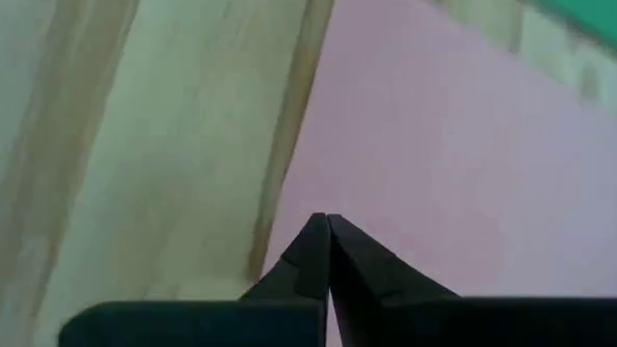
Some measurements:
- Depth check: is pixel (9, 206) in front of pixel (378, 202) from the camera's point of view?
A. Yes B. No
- A
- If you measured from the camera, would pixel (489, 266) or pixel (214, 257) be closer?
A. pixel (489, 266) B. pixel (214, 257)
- B
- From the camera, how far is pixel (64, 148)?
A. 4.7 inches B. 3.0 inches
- A
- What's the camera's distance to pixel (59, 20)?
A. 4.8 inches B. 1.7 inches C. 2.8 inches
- A
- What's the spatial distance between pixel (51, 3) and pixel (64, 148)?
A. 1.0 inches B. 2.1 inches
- B
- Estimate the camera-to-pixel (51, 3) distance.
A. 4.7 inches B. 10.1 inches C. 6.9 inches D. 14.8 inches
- A
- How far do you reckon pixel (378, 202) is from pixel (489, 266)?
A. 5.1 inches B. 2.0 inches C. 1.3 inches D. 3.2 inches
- D
